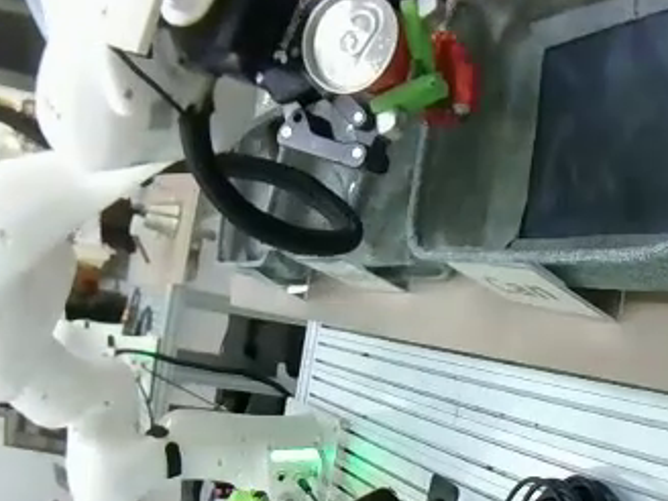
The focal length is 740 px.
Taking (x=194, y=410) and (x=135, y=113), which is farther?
(x=194, y=410)

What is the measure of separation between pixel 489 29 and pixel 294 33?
234 mm

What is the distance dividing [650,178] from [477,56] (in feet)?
0.669

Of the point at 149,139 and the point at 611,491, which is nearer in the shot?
the point at 149,139

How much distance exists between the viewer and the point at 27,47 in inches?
214.34

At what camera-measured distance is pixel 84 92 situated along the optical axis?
0.449 meters

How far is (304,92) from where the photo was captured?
0.422 meters

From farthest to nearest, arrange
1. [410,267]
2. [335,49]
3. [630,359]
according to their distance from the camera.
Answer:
[410,267]
[630,359]
[335,49]

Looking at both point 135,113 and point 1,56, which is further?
point 1,56

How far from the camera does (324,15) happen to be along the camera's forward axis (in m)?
0.380

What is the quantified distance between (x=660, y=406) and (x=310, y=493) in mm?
665

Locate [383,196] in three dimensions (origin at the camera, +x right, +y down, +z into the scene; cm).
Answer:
(4.2, -4.6, 62.7)

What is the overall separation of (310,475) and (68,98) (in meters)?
0.804

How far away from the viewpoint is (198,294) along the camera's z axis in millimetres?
2707

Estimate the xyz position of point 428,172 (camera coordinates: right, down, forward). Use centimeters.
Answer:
(7.3, -6.2, 57.3)

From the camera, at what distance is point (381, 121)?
408mm

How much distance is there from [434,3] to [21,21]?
590.7 centimetres

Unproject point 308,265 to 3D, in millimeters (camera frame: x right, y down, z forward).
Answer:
(-32, 19, 924)

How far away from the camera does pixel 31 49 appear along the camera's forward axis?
5455 millimetres

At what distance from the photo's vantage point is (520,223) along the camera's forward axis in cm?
56.8

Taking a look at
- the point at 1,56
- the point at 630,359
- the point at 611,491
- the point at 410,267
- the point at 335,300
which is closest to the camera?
the point at 630,359

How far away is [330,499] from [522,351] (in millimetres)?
650

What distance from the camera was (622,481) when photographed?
0.592 metres
